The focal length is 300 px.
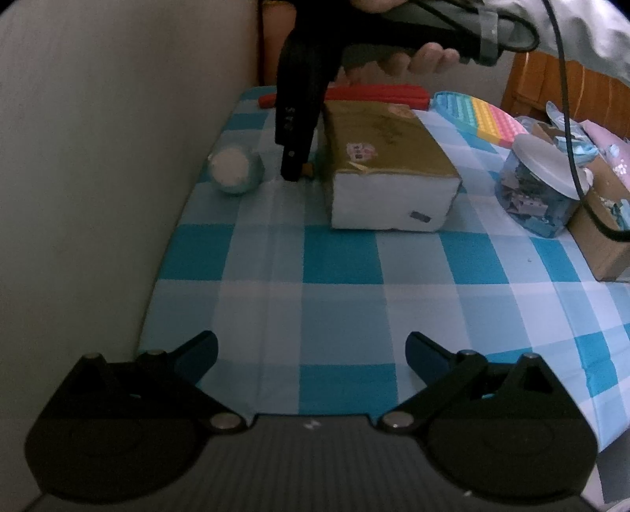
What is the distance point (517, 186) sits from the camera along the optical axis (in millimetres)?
230

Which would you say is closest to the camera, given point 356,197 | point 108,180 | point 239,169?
point 108,180

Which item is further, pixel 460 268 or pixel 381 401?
pixel 460 268

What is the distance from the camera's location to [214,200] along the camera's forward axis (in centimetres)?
24.6

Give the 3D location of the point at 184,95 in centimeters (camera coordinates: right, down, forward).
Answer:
(-11.3, -14.9, 21.2)

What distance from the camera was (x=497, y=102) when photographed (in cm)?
95.5

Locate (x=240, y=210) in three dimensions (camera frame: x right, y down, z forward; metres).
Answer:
(-0.059, -0.044, 0.237)

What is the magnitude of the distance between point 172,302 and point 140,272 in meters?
0.030

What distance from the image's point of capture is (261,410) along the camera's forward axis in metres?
0.141

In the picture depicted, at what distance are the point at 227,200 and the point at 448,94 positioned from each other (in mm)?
472

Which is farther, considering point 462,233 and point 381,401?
point 462,233

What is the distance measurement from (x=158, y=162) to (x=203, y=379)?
0.509 ft

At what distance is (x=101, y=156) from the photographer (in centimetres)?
12.0

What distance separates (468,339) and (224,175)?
21.6 centimetres

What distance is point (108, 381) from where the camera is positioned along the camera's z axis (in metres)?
0.064

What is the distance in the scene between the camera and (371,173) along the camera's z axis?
181 millimetres

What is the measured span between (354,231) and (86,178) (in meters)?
0.186

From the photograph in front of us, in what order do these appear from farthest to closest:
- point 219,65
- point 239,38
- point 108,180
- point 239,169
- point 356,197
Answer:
point 239,38 > point 219,65 > point 239,169 > point 356,197 > point 108,180

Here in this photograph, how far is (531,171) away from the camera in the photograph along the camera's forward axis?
20.6cm

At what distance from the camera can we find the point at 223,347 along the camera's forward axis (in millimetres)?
163

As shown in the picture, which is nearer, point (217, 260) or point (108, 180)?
point (108, 180)

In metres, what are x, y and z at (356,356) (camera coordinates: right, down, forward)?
(0.026, 0.054, 0.163)

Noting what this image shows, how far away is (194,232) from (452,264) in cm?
20.4
